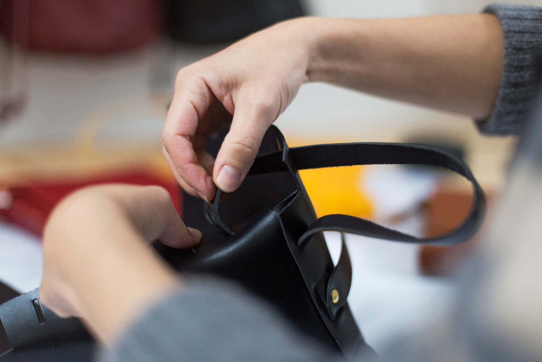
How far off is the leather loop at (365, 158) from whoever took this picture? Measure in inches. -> Estimated at 19.2 in.
